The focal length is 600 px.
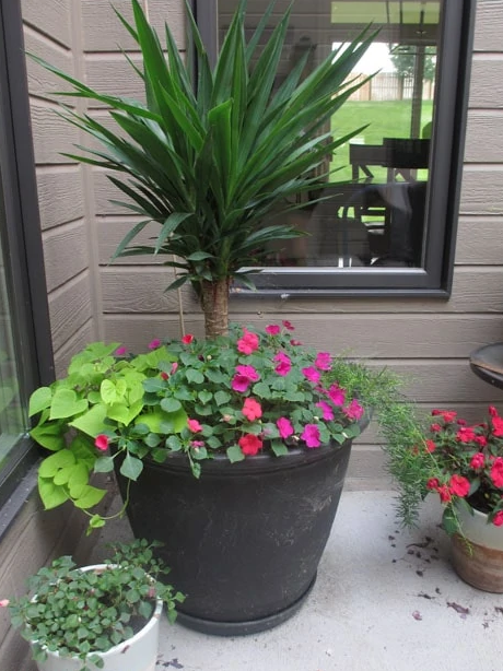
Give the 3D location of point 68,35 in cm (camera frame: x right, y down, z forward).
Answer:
(-59, -97, 196)

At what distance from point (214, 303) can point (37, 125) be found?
0.69m

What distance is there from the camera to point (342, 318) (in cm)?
231

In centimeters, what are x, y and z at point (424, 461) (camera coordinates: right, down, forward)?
(52, 38, 179)

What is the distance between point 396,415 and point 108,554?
3.41 ft

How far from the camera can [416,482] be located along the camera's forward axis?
1769 millimetres

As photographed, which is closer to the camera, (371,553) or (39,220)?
(39,220)

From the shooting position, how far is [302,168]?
156cm

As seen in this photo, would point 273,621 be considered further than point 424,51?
No

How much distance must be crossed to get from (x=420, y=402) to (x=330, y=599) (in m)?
0.89

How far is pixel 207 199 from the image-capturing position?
1.57m

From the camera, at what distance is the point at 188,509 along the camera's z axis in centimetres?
152

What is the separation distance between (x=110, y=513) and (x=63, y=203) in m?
1.14

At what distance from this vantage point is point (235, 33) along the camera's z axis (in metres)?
1.40

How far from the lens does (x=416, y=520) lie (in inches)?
86.5

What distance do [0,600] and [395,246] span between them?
179 centimetres

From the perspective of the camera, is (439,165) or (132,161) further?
(439,165)

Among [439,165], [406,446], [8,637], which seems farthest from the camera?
[439,165]

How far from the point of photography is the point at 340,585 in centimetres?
189

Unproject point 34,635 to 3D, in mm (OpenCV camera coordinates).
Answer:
(-453, 627, 1257)

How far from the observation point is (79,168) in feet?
6.76

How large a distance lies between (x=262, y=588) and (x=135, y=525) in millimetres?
392

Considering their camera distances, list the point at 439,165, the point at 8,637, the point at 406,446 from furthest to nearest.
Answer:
1. the point at 439,165
2. the point at 406,446
3. the point at 8,637
